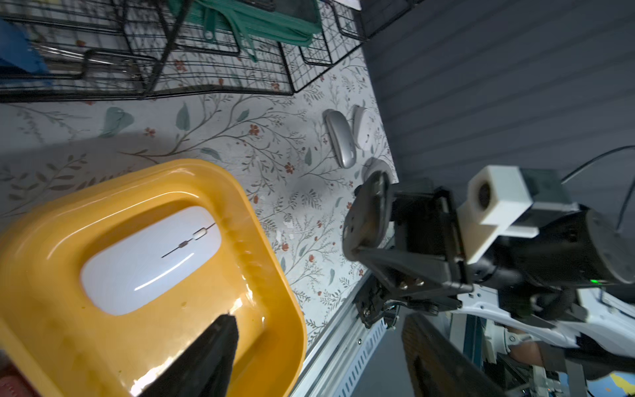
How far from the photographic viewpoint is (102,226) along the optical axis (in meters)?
0.190

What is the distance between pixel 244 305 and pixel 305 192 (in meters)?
0.179

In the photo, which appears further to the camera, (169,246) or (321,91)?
(321,91)

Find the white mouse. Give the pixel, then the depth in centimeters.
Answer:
(151, 257), 19.3 centimeters

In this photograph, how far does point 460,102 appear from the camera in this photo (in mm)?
544

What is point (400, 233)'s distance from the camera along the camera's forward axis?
0.812 ft

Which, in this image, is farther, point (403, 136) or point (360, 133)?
point (403, 136)

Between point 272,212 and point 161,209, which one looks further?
point 272,212

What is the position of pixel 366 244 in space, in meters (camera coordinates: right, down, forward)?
(0.043, 0.037, 0.190)

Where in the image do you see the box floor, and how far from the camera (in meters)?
[86, 336], 0.177 meters

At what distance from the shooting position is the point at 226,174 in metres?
0.211

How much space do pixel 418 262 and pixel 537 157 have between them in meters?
0.525

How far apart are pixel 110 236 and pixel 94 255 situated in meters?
0.021

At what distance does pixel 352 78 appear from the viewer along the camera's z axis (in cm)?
51.9

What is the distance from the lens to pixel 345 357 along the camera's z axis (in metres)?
0.389

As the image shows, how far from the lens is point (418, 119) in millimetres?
612

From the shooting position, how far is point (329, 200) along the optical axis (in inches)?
16.16

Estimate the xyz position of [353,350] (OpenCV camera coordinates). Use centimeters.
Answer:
(6.6, 26.0, 40.5)

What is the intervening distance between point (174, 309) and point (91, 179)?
0.133 m
